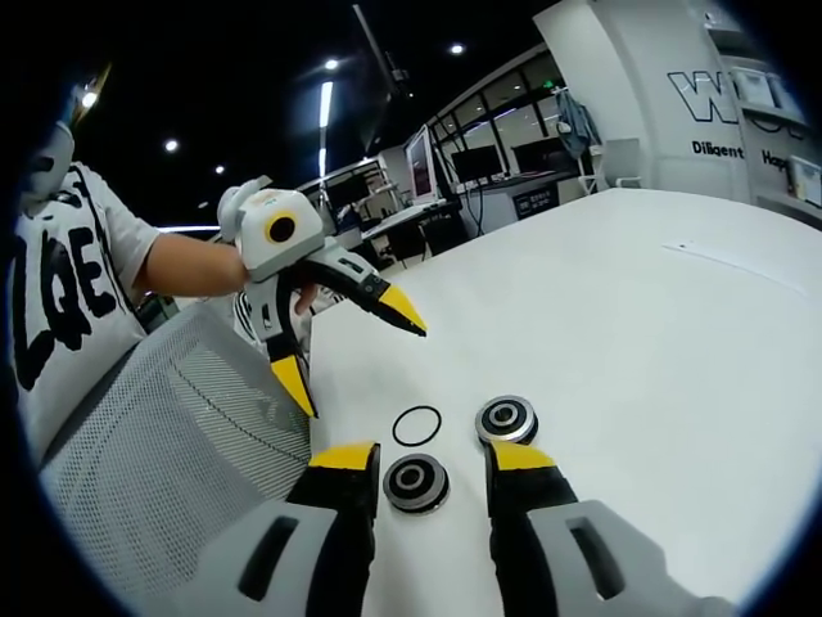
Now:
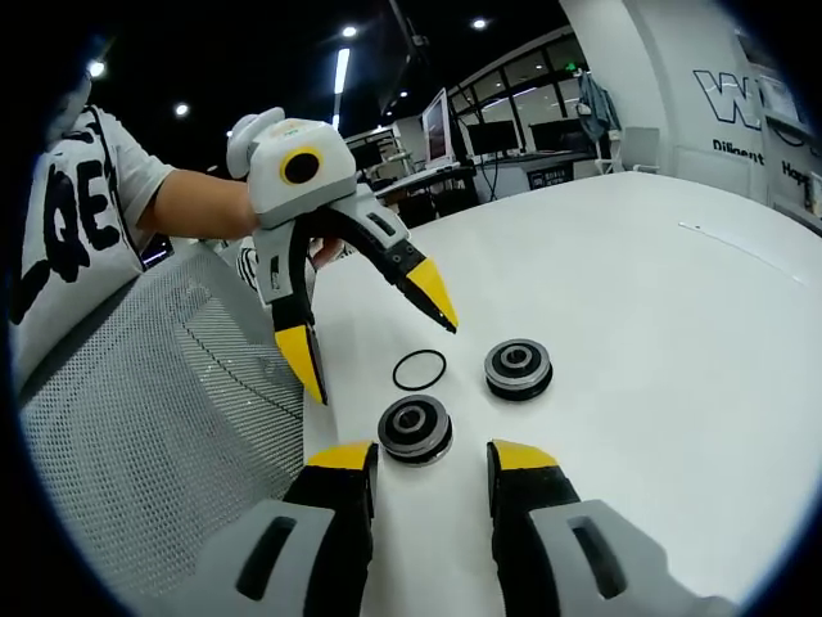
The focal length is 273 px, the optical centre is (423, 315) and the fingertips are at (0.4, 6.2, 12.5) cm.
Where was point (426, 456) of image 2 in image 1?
[426, 507]
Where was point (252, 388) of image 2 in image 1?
[259, 438]
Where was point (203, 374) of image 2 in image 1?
[213, 430]
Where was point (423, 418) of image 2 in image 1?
[422, 475]
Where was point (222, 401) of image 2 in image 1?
[234, 454]
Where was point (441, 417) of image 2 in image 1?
[437, 471]
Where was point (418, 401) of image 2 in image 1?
[416, 460]
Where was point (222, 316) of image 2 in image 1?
[224, 372]
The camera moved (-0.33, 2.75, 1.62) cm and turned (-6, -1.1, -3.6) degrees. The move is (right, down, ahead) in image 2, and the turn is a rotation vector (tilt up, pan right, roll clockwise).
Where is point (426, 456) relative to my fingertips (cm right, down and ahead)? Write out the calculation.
Same point in image 1: (426, 507)
Lens distortion: too large to triangulate
Estimated depth ≈ 13.2 cm
Right of the camera ≈ 0.1 cm
Down from the camera ≈ 7.5 cm
From the fingertips = (right, down, depth) − fingertips = (0.1, 7.5, 13.2) − (0.4, 6.2, 12.5) = (-0.3, 1.3, 0.7) cm
Is that point where the fingertips would close? maybe
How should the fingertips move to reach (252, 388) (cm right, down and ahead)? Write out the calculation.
Same point in image 1: (259, 438)
Lens distortion: too large to triangulate
Estimated depth ≈ 19.7 cm
Right of the camera ≈ -14.9 cm
Down from the camera ≈ 6.4 cm
From the fingertips = (right, down, depth) − fingertips = (-14.9, 6.4, 19.7) − (0.4, 6.2, 12.5) = (-15.3, 0.2, 7.2) cm
Is that point where the fingertips would close? no
